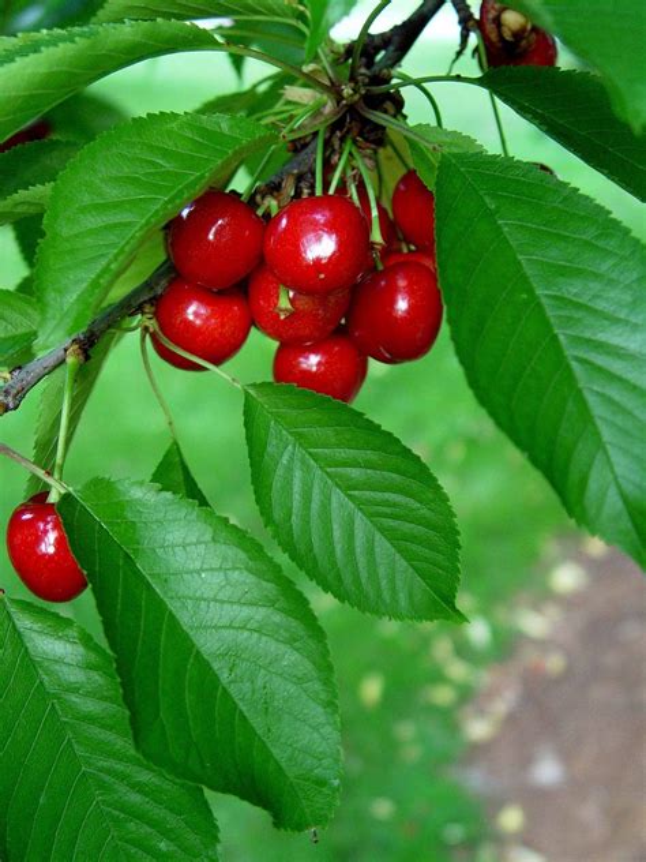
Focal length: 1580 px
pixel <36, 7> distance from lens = 42 cm
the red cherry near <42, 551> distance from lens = 32 cm
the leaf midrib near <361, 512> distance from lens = 31 cm
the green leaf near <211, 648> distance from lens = 29 cm
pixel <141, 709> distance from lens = 29 cm
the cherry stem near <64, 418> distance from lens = 32 cm
